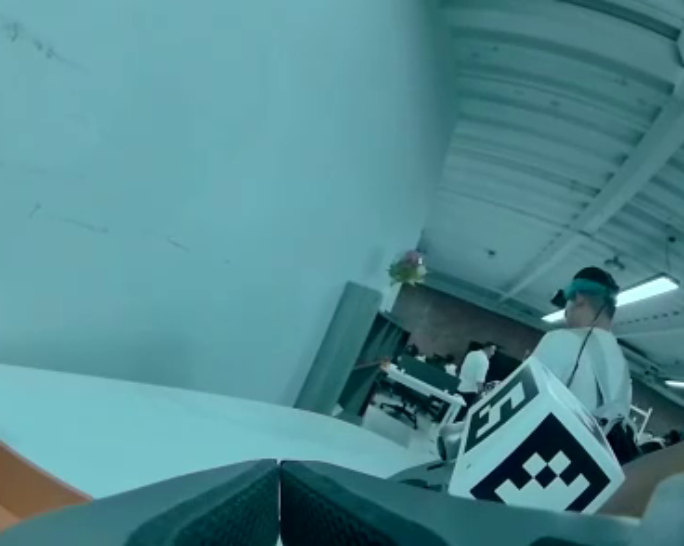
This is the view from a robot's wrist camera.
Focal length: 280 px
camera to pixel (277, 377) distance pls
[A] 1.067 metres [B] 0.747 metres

B

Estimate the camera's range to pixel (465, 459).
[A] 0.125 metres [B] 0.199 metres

A

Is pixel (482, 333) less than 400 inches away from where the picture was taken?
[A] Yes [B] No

A

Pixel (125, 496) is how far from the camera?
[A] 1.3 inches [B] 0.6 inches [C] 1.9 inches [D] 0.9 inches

C

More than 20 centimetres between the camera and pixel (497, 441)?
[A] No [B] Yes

A

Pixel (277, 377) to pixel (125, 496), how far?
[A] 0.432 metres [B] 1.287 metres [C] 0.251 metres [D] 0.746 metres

D

